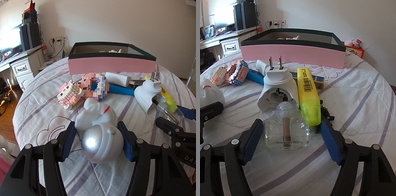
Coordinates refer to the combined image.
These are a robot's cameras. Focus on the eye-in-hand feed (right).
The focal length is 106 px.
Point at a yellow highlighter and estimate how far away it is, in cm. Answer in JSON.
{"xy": [308, 93], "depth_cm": 13.4}
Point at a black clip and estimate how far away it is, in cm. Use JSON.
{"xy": [327, 114], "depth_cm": 12.3}
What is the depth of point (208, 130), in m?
0.107
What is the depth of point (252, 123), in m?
0.123
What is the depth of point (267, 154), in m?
0.094
